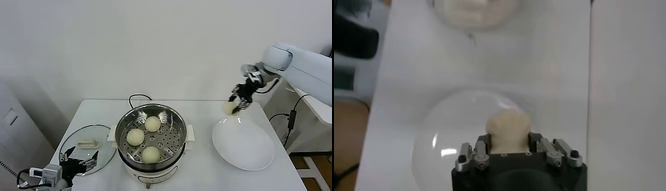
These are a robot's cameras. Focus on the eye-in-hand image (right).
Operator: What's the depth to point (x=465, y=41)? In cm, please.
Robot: 48.4 centimeters
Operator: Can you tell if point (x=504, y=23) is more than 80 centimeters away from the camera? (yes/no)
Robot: No
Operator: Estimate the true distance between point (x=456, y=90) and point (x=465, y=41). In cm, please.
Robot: 14.2 centimeters
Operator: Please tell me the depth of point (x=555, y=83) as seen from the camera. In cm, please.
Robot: 53.1 centimeters
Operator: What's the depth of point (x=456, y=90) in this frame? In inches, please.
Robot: 18.1 inches
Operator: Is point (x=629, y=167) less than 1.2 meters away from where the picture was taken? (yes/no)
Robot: Yes
